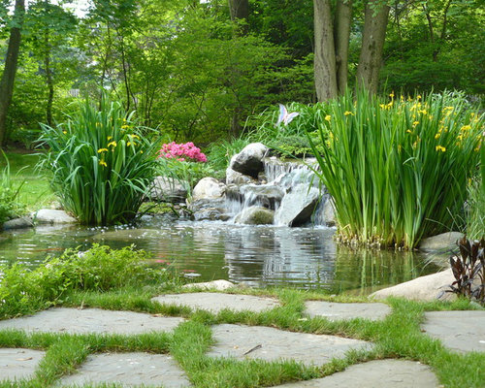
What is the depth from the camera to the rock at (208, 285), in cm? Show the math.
Opposite edges: (183, 285), (234, 285)
Real span across the view ≈ 36.6 cm
Span in the image = 234 - 183 = 51 px
Focal length ≈ 560 px
Distance = focal length · real span / span in the image = 560 · 36.6 / 51 = 401.9 cm
